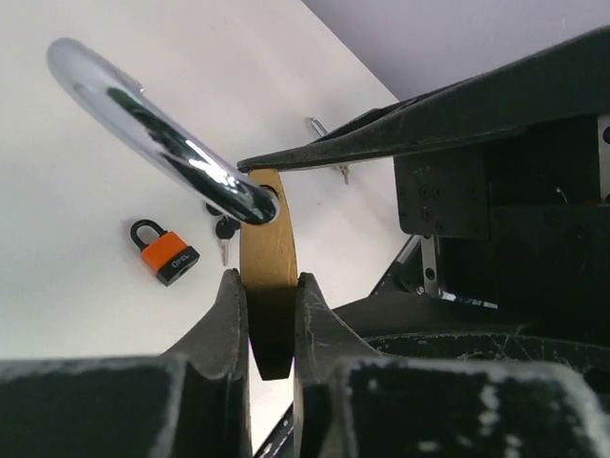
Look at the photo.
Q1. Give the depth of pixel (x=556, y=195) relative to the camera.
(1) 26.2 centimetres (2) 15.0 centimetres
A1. (2) 15.0 centimetres

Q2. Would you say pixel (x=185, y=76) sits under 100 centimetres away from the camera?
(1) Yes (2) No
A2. (1) Yes

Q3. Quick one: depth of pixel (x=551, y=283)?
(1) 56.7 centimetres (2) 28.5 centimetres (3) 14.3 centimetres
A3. (3) 14.3 centimetres

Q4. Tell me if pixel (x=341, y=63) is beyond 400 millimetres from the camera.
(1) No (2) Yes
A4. (2) Yes

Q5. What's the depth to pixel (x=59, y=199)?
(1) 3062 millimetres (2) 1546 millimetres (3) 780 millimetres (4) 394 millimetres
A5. (4) 394 millimetres

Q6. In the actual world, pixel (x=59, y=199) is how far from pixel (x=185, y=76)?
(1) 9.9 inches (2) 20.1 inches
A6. (1) 9.9 inches

